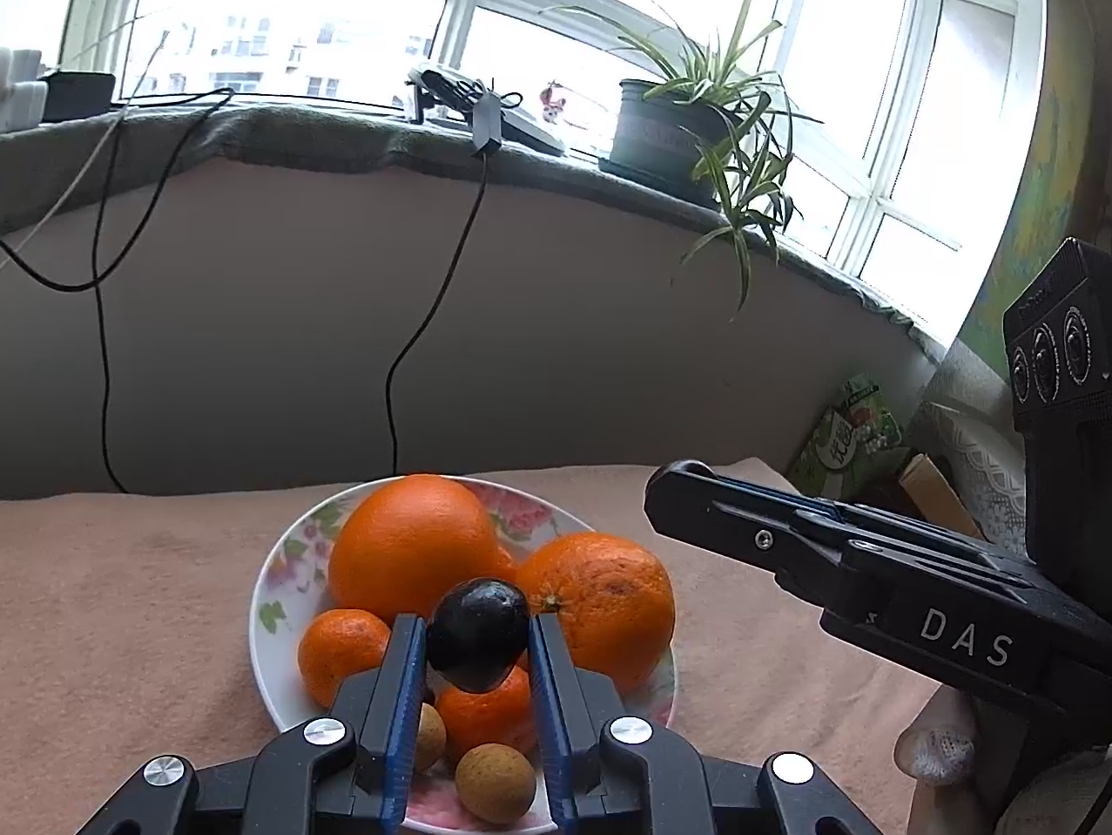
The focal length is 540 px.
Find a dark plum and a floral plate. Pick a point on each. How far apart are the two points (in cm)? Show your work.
Dark plum: at (478, 634), depth ≈ 11.3 cm
Floral plate: at (278, 601), depth ≈ 19.8 cm
Difference across the image ≈ 8.0 cm
Depth difference = 19.8 − 11.3 = 8.5 cm
Straight-line distance = √(difference across the image² + depth difference²) = √(8.0² + 8.5²) = 11.7 cm
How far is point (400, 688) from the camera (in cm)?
9.3
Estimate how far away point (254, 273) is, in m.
0.33
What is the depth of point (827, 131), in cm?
117.8
